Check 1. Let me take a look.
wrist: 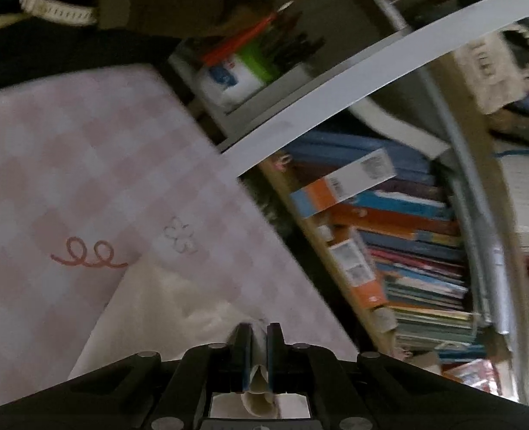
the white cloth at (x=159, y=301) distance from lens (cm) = 24.9
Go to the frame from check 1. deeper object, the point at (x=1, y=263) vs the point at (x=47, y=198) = point at (x=47, y=198)
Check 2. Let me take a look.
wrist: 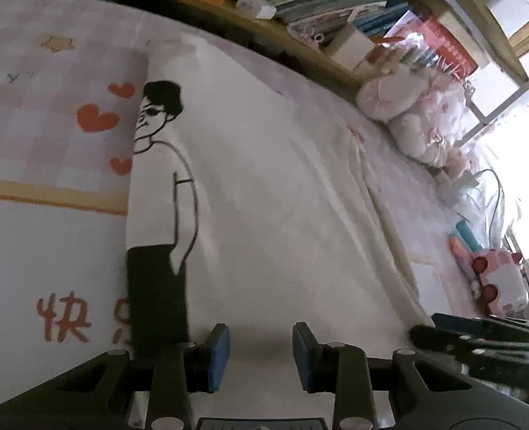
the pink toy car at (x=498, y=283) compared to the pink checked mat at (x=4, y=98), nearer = pink checked mat
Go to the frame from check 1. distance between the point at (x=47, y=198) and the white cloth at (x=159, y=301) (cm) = 12.4
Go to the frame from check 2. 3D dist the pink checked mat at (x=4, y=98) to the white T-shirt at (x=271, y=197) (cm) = 21.9
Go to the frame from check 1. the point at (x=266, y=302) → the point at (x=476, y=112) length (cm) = 36.4
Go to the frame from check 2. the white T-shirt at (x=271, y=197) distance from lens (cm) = 22.2
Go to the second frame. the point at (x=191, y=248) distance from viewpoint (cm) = 16.9
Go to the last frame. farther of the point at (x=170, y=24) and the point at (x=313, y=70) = point at (x=313, y=70)
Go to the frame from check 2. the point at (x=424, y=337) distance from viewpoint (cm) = 21.3
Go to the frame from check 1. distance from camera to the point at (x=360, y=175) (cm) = 41.3
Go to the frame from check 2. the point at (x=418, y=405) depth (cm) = 5.8
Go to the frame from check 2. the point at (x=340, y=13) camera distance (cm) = 48.5
